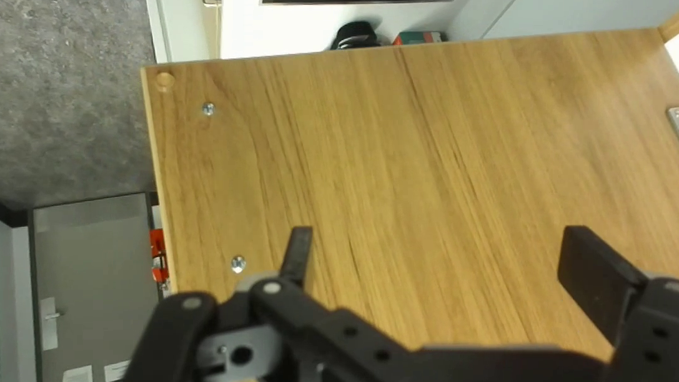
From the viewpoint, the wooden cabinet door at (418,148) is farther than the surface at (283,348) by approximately 20 cm.
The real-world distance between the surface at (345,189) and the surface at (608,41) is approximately 29 cm.
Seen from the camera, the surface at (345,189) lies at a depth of 29 cm.
